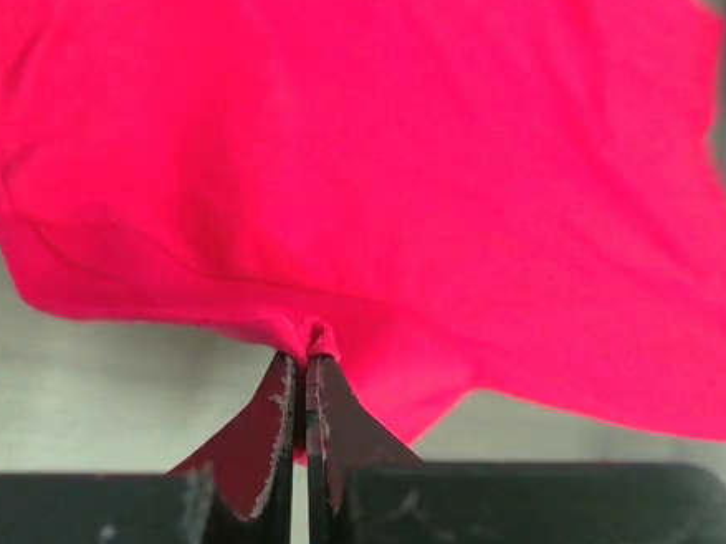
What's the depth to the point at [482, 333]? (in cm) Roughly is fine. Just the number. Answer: 41
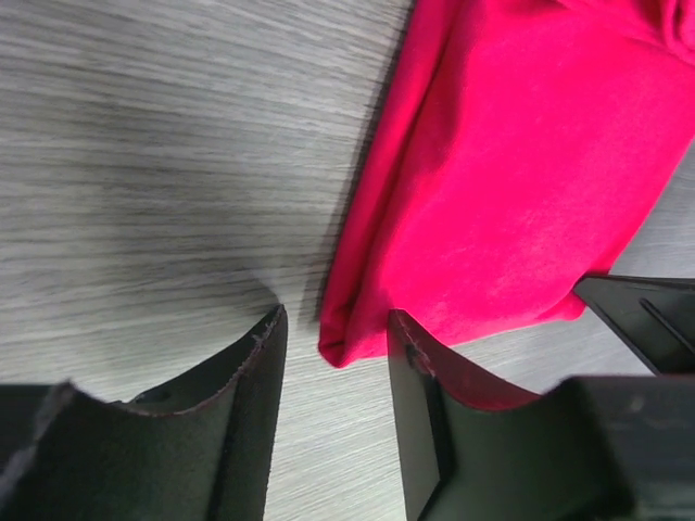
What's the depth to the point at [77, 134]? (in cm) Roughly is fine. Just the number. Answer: 9
